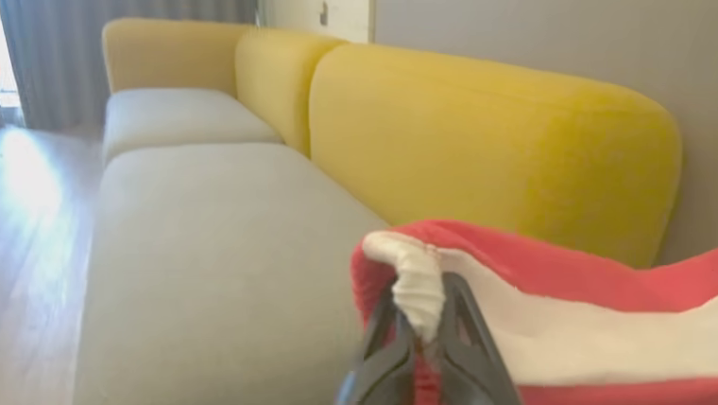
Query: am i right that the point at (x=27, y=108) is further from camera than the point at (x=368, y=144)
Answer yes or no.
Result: yes
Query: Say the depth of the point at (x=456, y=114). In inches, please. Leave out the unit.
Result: 33.1
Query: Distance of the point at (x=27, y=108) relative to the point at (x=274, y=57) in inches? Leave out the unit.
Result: 85.0
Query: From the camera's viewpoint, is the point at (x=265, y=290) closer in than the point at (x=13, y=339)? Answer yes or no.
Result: yes
